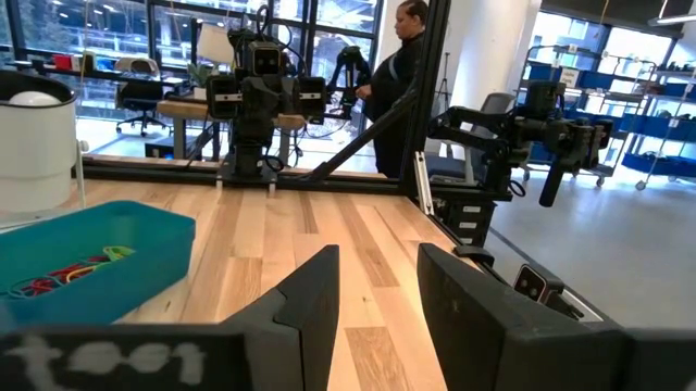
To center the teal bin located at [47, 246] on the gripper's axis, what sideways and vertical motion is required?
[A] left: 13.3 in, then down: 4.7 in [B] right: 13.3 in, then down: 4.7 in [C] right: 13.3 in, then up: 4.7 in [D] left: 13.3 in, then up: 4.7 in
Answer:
A
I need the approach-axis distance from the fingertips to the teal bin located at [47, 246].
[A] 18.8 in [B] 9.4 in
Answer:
B
